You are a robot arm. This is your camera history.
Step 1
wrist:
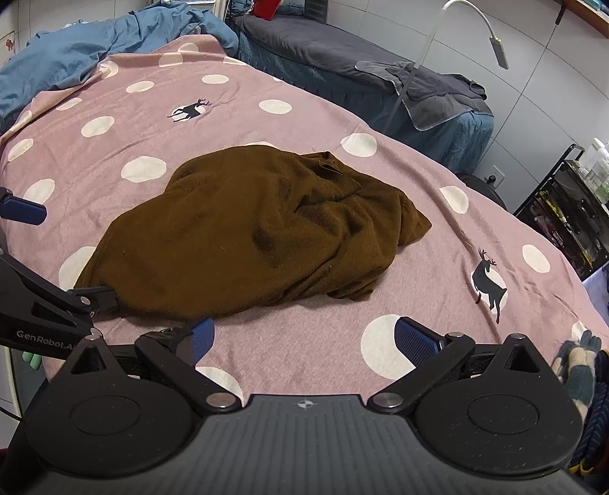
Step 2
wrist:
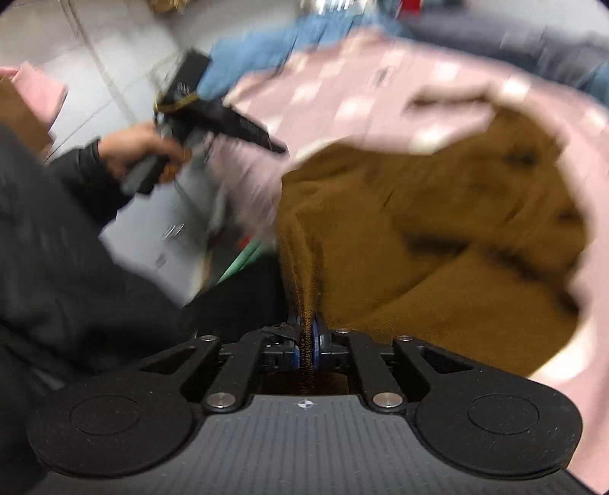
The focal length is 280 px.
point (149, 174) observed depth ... 27.0 cm
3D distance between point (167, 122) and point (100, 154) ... 9.6 cm
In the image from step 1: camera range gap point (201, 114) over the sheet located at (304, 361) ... 21.9 cm
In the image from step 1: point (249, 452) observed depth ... 4.0 cm
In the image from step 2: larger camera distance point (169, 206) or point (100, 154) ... Point (169, 206)
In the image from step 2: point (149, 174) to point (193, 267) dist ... 103.0 cm
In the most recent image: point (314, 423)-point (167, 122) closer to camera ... Point (314, 423)
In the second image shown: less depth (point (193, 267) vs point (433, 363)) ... Point (433, 363)
